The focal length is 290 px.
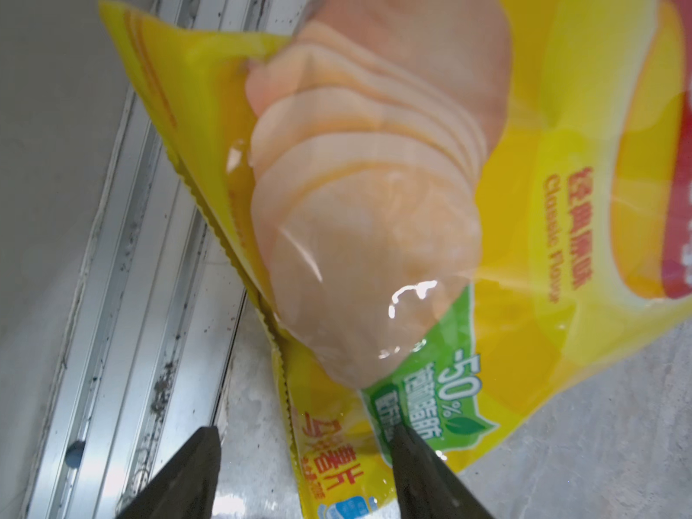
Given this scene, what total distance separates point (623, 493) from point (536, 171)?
20.9cm

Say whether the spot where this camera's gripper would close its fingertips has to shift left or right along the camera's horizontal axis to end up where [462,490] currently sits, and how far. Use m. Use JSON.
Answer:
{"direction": "right", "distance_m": 0.038}

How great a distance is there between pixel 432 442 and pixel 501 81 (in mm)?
93

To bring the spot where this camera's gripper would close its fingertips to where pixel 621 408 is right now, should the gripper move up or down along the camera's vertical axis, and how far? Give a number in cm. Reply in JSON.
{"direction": "down", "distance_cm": 2.4}

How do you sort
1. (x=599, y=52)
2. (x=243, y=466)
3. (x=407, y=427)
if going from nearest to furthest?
(x=599, y=52) → (x=407, y=427) → (x=243, y=466)

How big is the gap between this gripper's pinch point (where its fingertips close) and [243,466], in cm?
4.4

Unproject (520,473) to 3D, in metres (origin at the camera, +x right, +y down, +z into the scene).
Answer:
(0.087, 0.102, 0.157)

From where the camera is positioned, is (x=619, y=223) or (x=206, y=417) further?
(x=206, y=417)

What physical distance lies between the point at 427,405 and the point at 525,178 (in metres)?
0.062

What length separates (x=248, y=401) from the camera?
4.48 inches

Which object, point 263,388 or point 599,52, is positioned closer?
point 599,52

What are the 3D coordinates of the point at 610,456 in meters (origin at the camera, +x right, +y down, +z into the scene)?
(0.144, 0.102, 0.176)

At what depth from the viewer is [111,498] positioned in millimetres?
103

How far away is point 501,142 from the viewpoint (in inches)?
2.74

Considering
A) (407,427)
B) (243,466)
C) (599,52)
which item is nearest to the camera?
(599,52)

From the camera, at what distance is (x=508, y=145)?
70 millimetres

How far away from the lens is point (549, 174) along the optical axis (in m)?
0.073

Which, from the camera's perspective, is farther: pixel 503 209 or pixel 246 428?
pixel 246 428

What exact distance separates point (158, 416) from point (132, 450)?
1.7cm

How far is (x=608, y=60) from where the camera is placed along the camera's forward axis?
6.5 centimetres

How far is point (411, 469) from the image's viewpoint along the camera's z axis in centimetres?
7.6

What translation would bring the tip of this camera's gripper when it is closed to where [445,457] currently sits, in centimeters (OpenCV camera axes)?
(4.4, 0.7, 0.5)

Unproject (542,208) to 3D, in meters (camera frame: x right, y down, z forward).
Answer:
(0.045, -0.011, 0.074)

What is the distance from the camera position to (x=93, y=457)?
0.101m

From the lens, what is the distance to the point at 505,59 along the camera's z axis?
0.212 feet

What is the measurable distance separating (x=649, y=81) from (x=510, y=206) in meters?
0.031

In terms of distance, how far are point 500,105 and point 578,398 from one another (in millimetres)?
168
